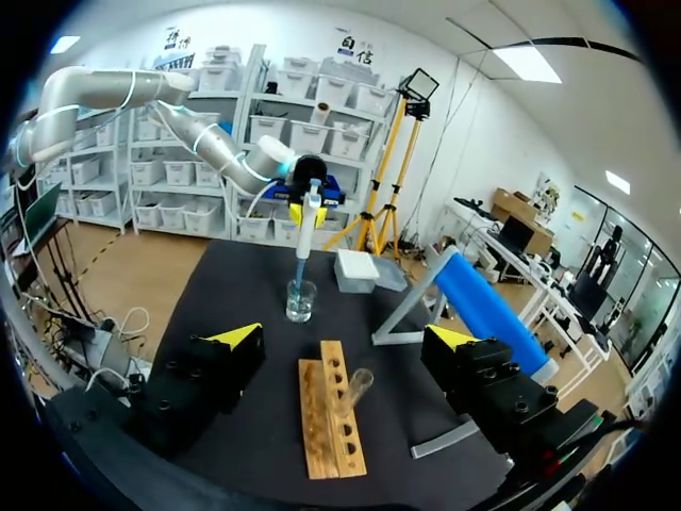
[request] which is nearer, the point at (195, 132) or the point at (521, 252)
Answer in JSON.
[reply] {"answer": "point at (195, 132)"}
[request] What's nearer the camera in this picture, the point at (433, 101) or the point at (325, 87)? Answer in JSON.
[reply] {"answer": "point at (325, 87)"}
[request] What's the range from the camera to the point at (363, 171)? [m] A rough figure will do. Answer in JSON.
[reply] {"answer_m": 2.2}
